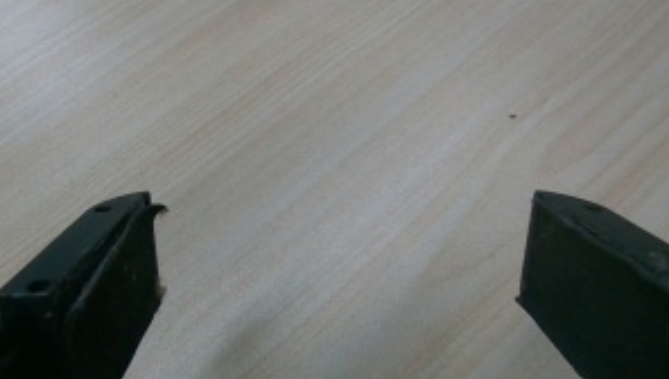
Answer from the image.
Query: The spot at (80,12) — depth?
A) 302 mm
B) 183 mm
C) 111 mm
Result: B)
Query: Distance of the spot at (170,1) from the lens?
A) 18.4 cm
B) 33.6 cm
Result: A)
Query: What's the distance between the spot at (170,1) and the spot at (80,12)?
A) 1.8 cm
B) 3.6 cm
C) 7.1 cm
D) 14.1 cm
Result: B)
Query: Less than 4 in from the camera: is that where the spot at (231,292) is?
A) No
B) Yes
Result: A)
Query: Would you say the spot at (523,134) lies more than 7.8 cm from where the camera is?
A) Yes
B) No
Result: A)
